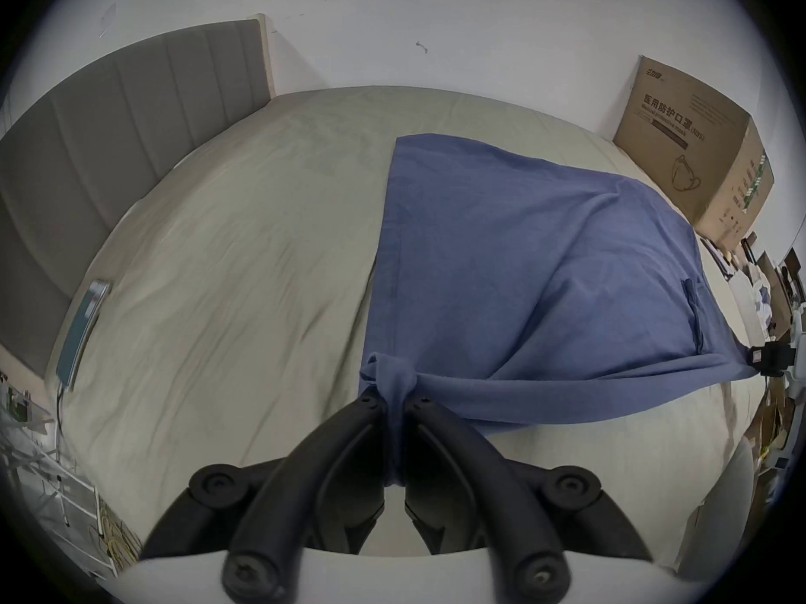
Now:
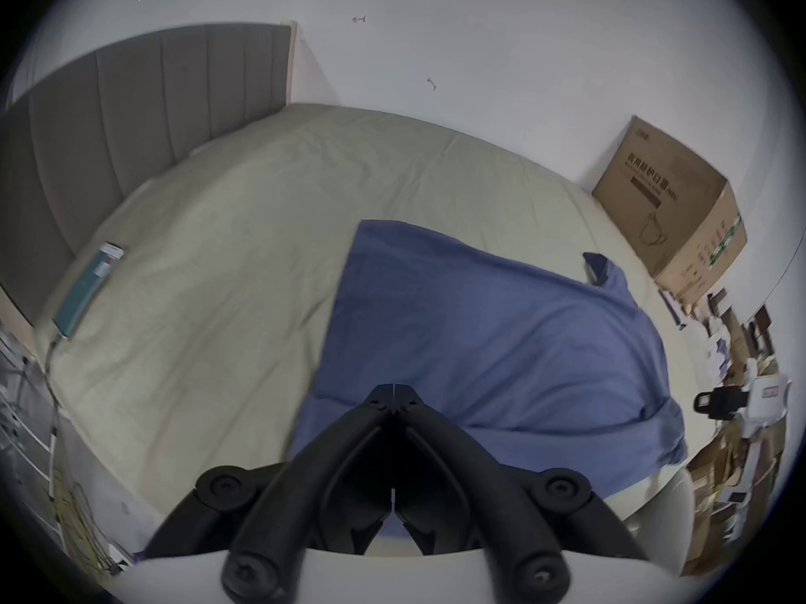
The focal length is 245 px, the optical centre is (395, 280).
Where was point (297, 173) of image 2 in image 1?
[284, 159]
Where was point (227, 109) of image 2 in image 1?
[206, 114]
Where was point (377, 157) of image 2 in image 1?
[375, 126]
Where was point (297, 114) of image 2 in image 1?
[282, 104]
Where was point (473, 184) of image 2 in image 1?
[492, 139]
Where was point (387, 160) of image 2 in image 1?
[389, 128]
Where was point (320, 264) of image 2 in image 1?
[317, 261]
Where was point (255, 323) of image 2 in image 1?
[240, 356]
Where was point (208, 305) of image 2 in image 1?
[186, 338]
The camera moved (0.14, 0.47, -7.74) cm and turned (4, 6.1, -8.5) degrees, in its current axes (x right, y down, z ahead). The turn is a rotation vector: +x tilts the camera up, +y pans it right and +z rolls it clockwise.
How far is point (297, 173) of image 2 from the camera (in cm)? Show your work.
Same point in image 1: (284, 159)
Lens distortion: too large to triangulate
Estimated depth ≈ 39.9 cm
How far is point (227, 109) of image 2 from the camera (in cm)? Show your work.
Same point in image 1: (206, 114)
Lens distortion: too large to triangulate
Estimated depth ≈ 48.0 cm
